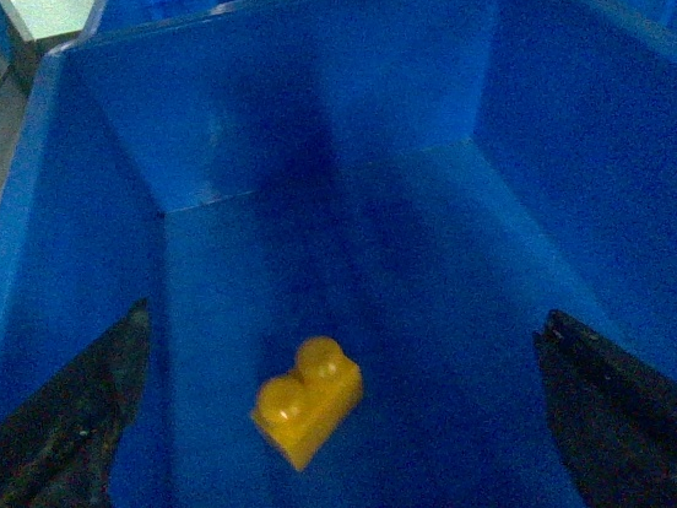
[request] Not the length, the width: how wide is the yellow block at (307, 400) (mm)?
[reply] Around 62 millimetres.
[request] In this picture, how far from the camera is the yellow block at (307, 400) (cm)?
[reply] Around 27.4 centimetres.
